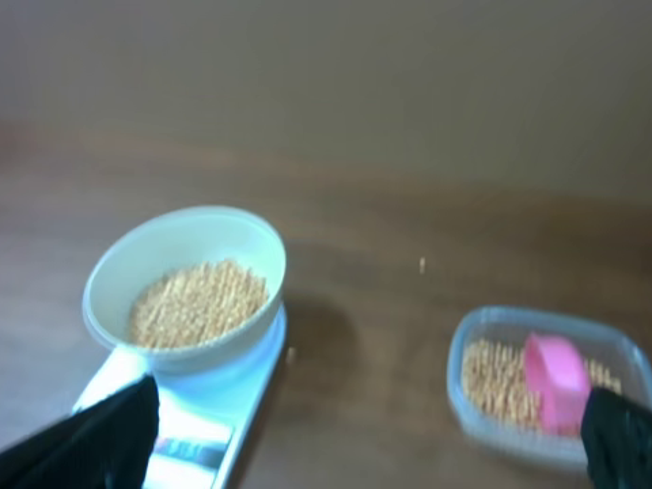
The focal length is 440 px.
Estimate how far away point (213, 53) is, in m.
0.602
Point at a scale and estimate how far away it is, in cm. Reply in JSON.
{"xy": [208, 398], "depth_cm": 38.1}
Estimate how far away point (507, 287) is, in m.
0.509
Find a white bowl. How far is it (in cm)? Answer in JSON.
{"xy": [196, 235], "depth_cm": 44.7}
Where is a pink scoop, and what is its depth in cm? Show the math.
Pixel: (556, 372)
Edge pixels: (543, 336), (572, 425)
Span in the image = sqrt((572 - 543)**2 + (425 - 336)**2) = 94 px
Physical span ~ 6.9 cm
Distance from the camera = focal length * physical span / span in the image = 440 * 6.9 / 94 = 32.3 cm
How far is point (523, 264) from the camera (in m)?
0.535
